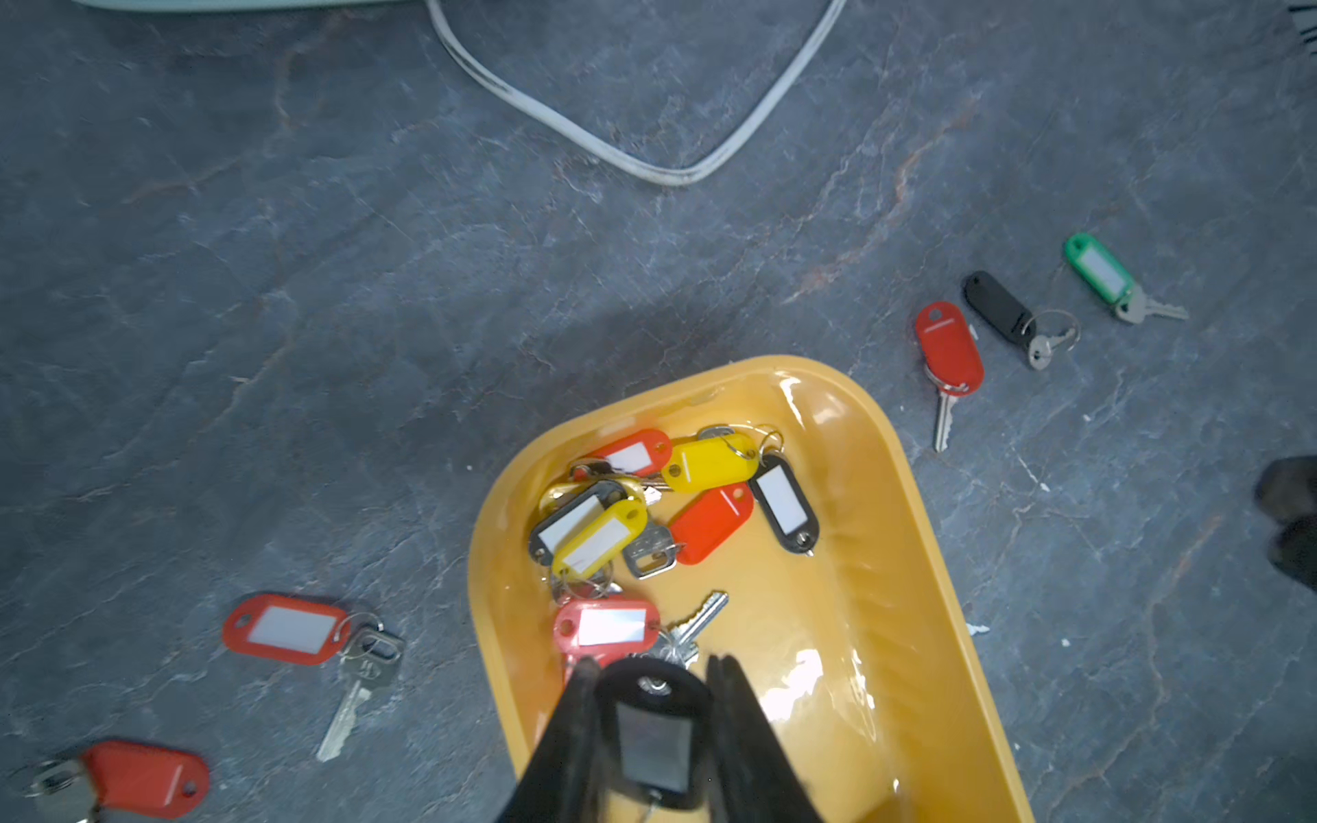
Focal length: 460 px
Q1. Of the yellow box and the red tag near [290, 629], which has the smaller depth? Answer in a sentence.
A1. Between the yellow box and the red tag near [290, 629], the one that comes first in depth is the red tag.

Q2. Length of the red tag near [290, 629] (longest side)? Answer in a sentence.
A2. Tip to tip, the red tag near [290, 629] measures about 5.0 centimeters.

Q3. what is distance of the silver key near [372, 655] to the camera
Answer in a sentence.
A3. The camera sees the silver key near [372, 655] at a depth of 20.1 centimeters.

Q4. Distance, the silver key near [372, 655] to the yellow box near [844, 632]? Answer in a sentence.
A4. The distance of the silver key near [372, 655] from the yellow box near [844, 632] is about 22.0 centimeters.

